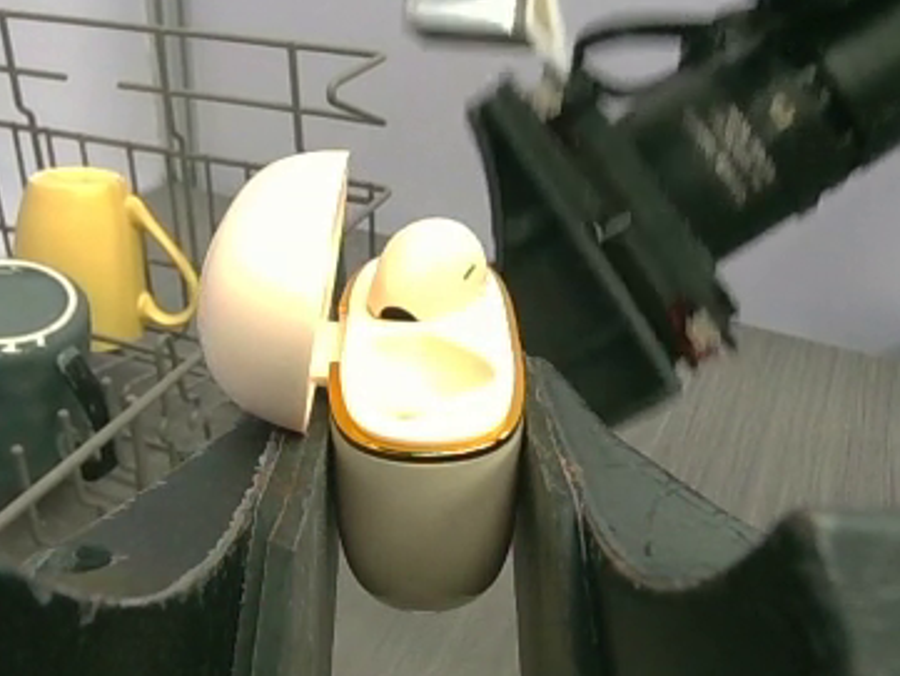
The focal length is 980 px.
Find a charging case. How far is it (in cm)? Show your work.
Pixel: (427, 395)
Edge pixels: (250, 181), (509, 541)
Size in pixels = sqrt((509 - 250)**2 + (541 - 181)**2) = 443 px
Actual size ~ 5.1 cm
Depth = focal length * actual size / size in pixels = 980 * 5.1 / 443 = 11.3 cm
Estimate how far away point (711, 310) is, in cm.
26.9
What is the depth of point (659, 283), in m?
0.268
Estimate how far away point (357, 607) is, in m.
0.491
